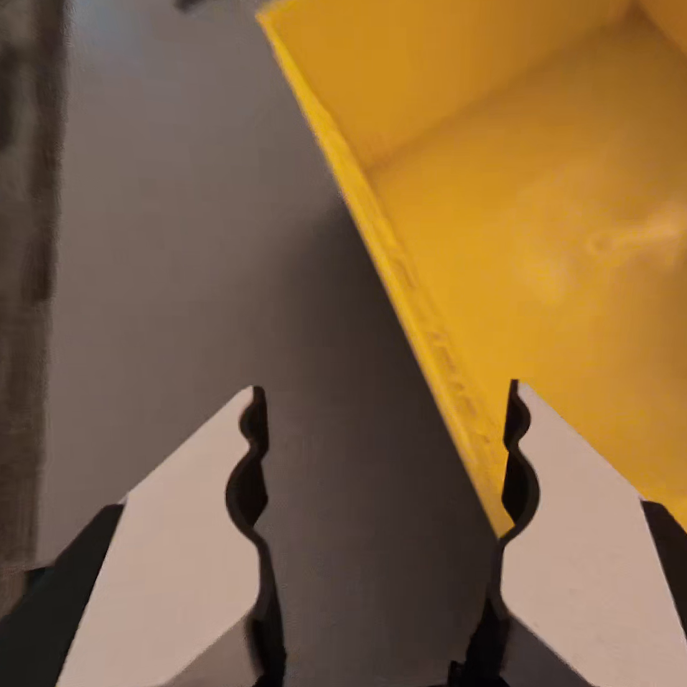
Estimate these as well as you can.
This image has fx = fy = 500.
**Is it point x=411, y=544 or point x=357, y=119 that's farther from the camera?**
Farther: point x=357, y=119

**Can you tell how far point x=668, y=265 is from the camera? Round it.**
0.24 meters.

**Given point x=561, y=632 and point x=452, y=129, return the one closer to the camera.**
Point x=561, y=632 is closer.

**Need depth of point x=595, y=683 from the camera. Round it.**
Point x=595, y=683 sits about 0.05 meters away.

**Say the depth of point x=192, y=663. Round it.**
Approximately 0.06 meters.

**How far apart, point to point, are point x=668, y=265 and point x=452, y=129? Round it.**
roughly 0.16 meters

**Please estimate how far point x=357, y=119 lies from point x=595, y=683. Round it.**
Approximately 0.31 meters.

